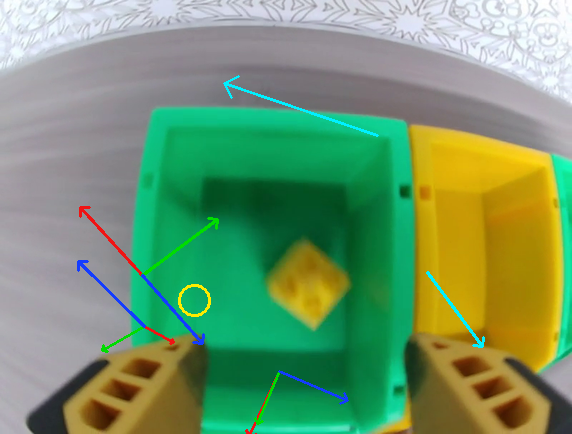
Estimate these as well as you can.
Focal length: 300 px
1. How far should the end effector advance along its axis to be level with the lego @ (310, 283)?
Projected onto the approach axis, the distance from the fingertips to the lego @ (310, 283) comes to 2.2 inches.
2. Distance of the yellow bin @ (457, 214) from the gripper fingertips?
The distance from the fingertips to the yellow bin @ (457, 214) is 6.7 inches.
